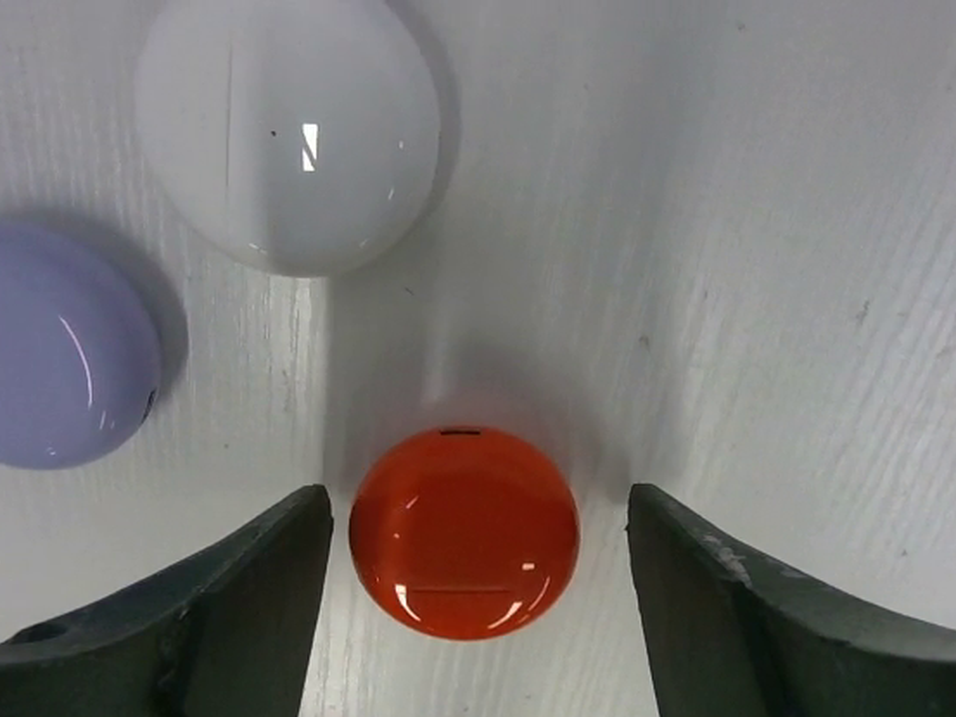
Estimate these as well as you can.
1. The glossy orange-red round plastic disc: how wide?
47 millimeters
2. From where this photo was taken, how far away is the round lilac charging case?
124 millimeters
